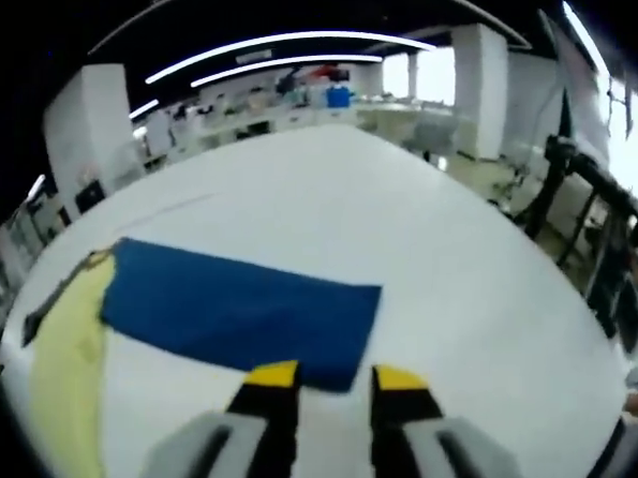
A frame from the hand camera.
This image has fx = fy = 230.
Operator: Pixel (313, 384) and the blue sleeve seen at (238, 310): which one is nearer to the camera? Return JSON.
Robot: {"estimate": "pixel (313, 384)"}
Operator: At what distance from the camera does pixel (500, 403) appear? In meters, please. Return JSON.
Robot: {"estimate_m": 0.079}
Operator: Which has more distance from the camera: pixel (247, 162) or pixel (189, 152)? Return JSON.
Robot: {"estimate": "pixel (189, 152)"}
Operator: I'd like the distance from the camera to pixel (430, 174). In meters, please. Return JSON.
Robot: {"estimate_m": 0.374}
